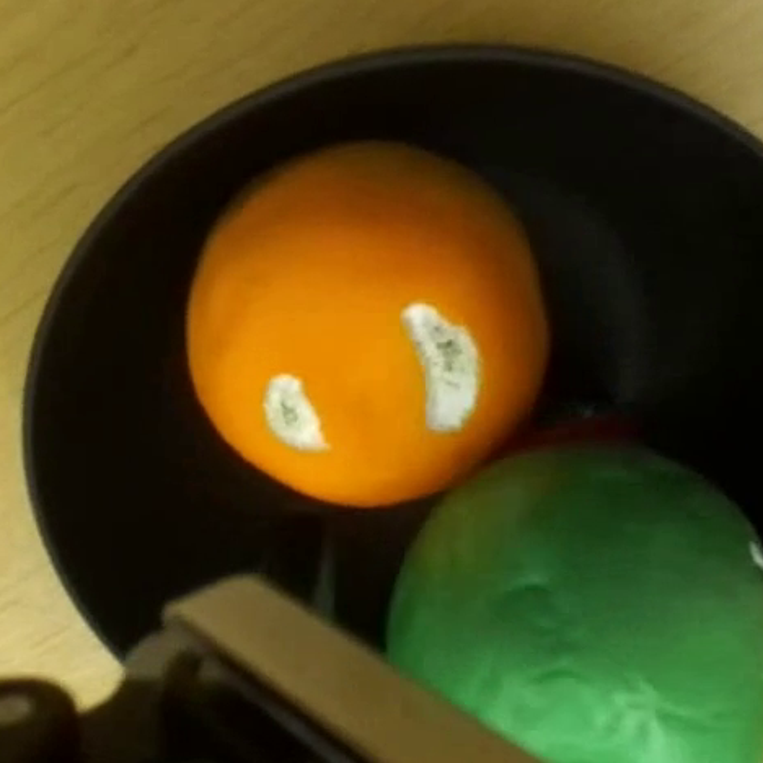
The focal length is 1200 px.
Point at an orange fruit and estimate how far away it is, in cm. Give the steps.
Location: (367, 330)
Edge pixels: (187, 368), (539, 285)
Size in the image = √((539 − 187)² + (368 − 285)²) = 362 px
True size ≈ 7.0 cm
Distance from the camera = focal length × true size ÷ size in the image = 1200 × 7.0 ÷ 362 = 23.2 cm
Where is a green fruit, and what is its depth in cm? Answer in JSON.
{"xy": [605, 607], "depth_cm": 20.2}
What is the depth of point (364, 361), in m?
0.21
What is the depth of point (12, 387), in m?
0.31
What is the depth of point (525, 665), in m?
0.20
